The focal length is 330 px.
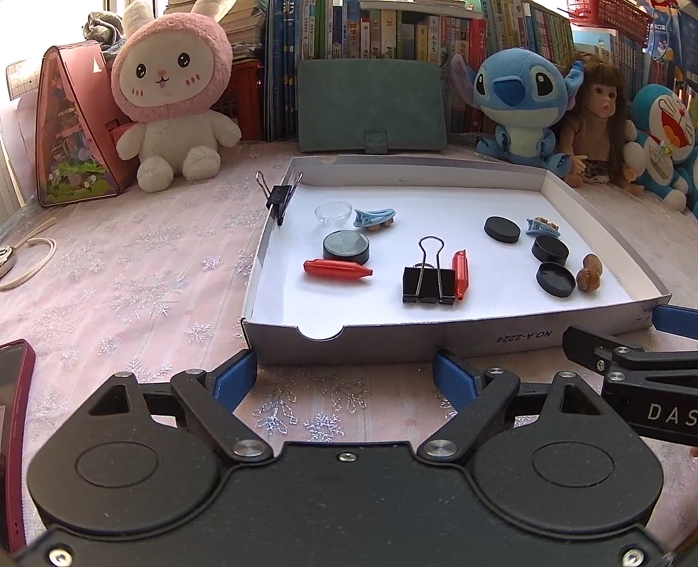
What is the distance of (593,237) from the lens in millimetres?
252

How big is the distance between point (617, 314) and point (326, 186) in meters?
0.29

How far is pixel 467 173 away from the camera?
0.33m

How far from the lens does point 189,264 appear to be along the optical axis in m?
0.23

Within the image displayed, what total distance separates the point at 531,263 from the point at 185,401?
10.05 inches

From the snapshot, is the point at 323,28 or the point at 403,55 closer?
the point at 323,28

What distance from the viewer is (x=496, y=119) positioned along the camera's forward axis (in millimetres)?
414

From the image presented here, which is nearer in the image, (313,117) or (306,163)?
(306,163)

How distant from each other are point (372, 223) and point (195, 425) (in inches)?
8.17

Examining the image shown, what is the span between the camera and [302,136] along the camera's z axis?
0.43 meters

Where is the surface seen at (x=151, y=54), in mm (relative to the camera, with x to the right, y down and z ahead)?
(-229, -258, 264)

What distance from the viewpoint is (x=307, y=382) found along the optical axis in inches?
6.23

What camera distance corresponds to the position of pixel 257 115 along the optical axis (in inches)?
18.09

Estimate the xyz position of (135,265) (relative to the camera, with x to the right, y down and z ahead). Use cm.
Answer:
(-17.8, -0.8, 23.3)

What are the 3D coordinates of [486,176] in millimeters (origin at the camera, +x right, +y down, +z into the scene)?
(157, -111, 332)

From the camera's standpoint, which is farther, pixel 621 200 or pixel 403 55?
pixel 403 55

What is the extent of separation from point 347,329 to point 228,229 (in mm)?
179

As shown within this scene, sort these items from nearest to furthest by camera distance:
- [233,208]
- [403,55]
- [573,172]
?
1. [233,208]
2. [573,172]
3. [403,55]

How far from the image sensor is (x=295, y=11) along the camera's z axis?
365 mm

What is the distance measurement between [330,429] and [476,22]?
1.887ft

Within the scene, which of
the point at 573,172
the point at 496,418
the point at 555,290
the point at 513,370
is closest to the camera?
the point at 496,418

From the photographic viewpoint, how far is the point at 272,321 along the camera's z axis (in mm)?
181

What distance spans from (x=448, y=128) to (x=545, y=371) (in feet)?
1.54
